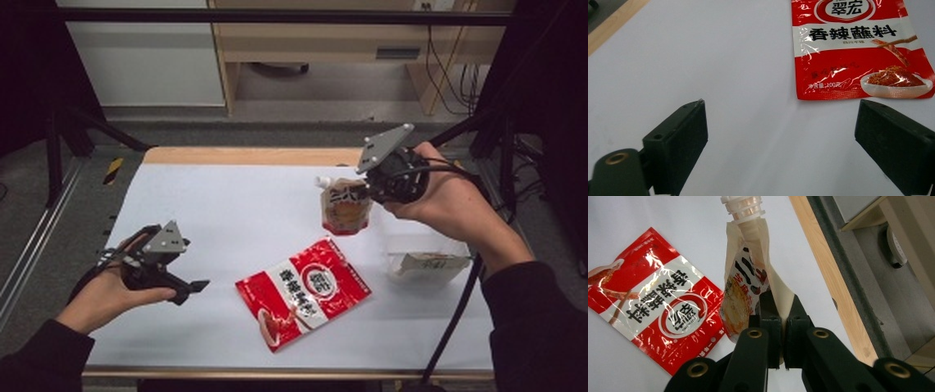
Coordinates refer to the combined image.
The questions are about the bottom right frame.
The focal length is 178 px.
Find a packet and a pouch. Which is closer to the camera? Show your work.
Packet: pixel (657, 305), depth ≈ 29.1 cm
Pouch: pixel (746, 291), depth ≈ 13.5 cm
Comparison: 13.5 < 29.1
Closer: pouch
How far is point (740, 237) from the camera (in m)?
0.099
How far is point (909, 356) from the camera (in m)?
1.356
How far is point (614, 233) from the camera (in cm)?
30.3
